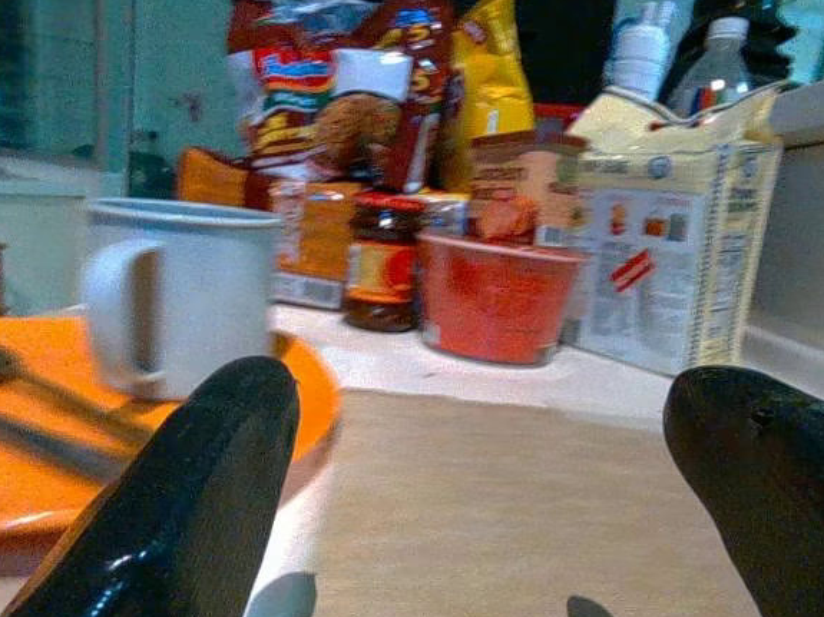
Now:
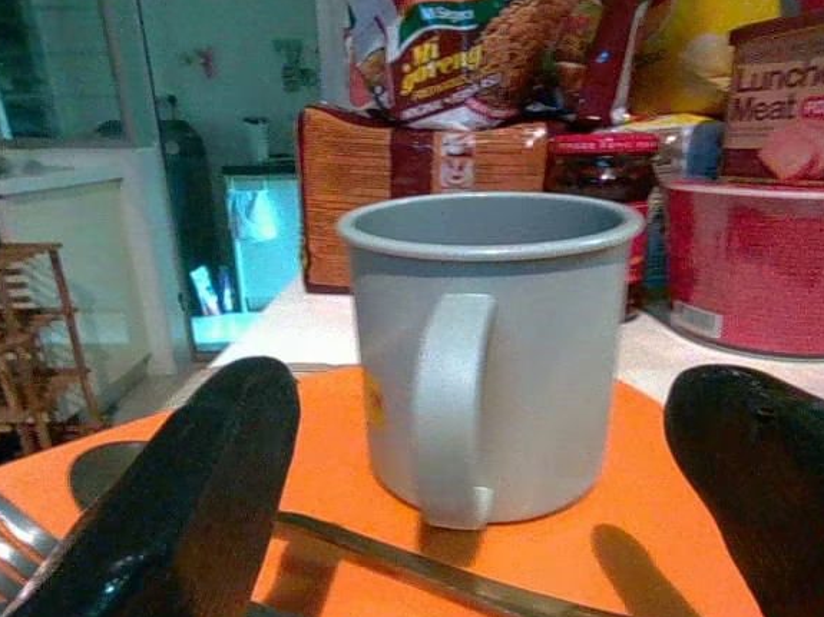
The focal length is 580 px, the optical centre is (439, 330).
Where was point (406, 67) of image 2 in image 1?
[262, 130]
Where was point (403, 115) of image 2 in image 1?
[255, 163]
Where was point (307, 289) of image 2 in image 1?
hidden
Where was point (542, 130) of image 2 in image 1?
[356, 189]
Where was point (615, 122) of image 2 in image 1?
[408, 191]
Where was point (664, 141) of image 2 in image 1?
[438, 208]
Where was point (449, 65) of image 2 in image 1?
[293, 133]
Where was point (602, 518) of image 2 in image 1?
hidden
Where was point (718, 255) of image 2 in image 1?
[436, 284]
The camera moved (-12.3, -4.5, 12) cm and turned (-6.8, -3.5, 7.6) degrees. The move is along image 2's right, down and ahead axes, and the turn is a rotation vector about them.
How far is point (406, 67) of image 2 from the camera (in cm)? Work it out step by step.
In image 1: (262, 130)
Lens distortion: small
With the camera's turn undone = (262, 130) rotated by (6.8, 3.5, -7.6) degrees = (263, 78)
Shift in x = 263 − 406 = -143 px
Pixels from centre = 263 − 439 = -176 px
Depth = (focal length × move right − pixels from centre × move ahead) / shift = (580 × (-12.3) − (-176) × 12) / (-143) = (-7134 − (-2112)) / (-143) = -5022 / (-143) = 35.1 cm
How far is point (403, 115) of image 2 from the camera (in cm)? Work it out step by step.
In image 1: (255, 163)
Lens distortion: small
With the camera's turn undone = (255, 163) rotated by (6.8, 3.5, -7.6) degrees = (261, 114)
Shift in x = 261 − 403 = -142 px
Pixels from centre = 261 − 439 = -178 px
Depth = (focal length × move right − pixels from centre × move ahead) / shift = (580 × (-12.3) − (-178) × 12) / (-142) = (-7134 − (-2136)) / (-142) = -4998 / (-142) = 35.2 cm
